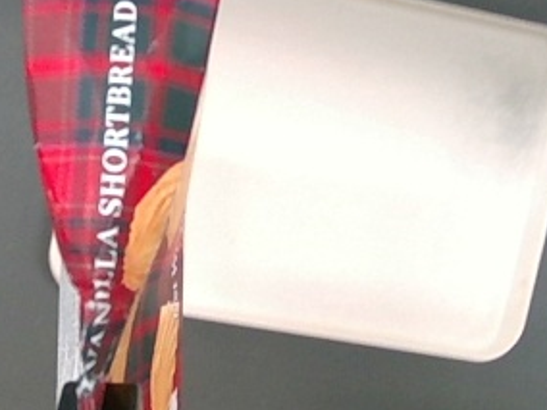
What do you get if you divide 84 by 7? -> It's 12
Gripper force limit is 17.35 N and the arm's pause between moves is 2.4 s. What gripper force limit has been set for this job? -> 17.35 N
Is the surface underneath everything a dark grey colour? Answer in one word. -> Yes
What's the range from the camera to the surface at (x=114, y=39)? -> 13.9 centimetres
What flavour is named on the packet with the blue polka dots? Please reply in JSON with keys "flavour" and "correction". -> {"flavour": "vanilla", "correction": "The packet has a red and dark tartan pattern, not blue polka dots."}
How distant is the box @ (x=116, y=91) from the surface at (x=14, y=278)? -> 43.5 centimetres
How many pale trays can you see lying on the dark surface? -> Just one
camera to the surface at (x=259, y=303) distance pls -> 58.5 centimetres
